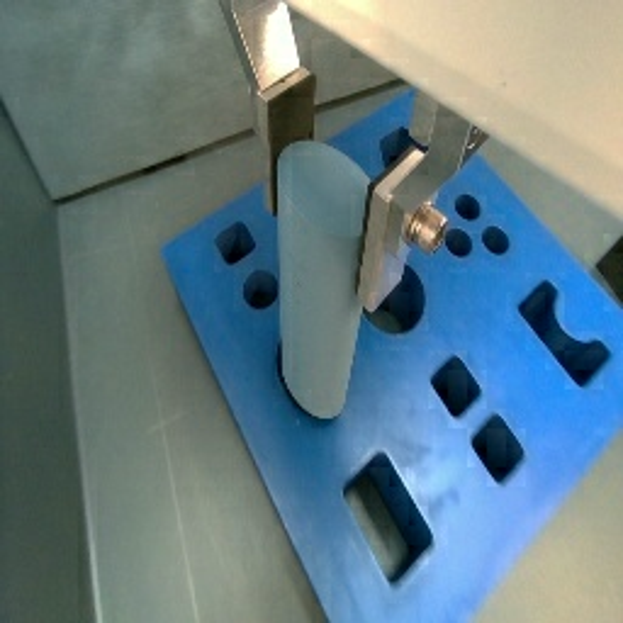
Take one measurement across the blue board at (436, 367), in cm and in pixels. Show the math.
Real size ≈ 23.3 cm
Opposite edges: (253, 453), (600, 292)
Apparent size = √((600 - 253)² + (453 - 292)²) = 383 px
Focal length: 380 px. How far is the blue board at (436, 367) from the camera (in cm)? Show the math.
Distance from the camera = focal length · real size / apparent size = 380 · 23.3 / 383 = 23.1 cm
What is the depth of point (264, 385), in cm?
21.9
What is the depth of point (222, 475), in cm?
24.8
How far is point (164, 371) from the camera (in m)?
0.28
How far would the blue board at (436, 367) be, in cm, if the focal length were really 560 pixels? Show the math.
Distance from the camera = focal length · real size / apparent size = 560 · 23.3 / 383 = 34.1 cm
